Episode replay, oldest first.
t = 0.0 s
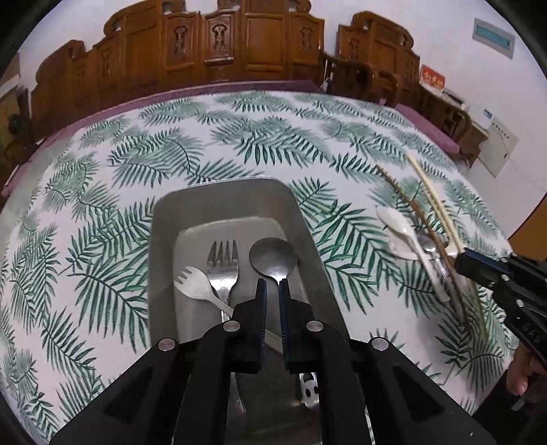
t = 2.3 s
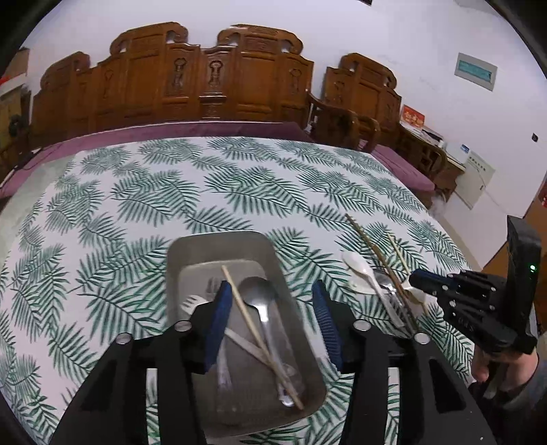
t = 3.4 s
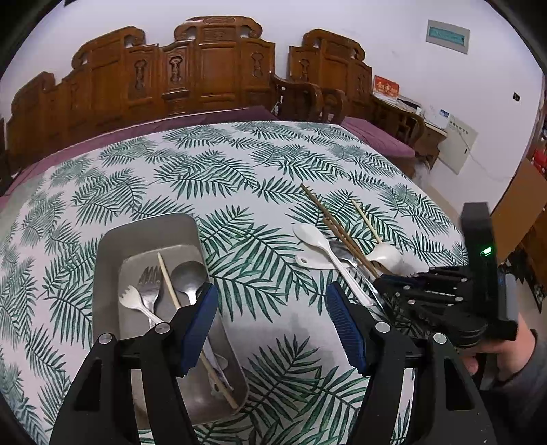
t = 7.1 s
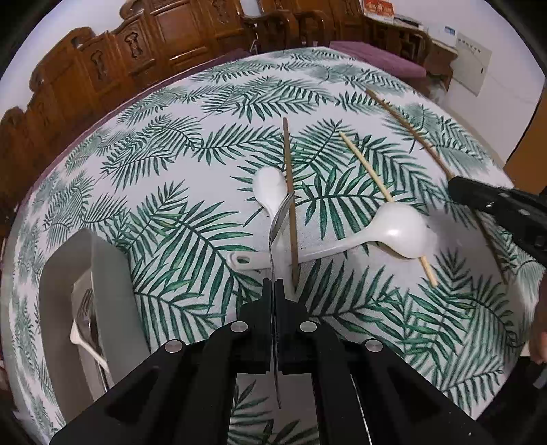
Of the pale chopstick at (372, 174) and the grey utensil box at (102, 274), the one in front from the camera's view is the grey utensil box.
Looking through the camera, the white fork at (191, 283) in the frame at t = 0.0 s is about 16.2 centimeters away.
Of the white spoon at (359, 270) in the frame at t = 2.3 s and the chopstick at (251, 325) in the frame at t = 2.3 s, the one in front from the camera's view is the chopstick.
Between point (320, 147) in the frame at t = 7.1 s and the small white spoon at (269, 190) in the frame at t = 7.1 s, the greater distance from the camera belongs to point (320, 147) in the frame at t = 7.1 s.
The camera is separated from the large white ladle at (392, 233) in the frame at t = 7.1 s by 14.1 centimeters.
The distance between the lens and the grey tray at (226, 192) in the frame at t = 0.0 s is 19.1 centimeters.
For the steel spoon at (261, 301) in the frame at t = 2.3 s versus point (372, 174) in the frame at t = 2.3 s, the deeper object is point (372, 174) in the frame at t = 2.3 s.
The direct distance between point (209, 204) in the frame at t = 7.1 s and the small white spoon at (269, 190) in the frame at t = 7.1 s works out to 6.0 centimeters.
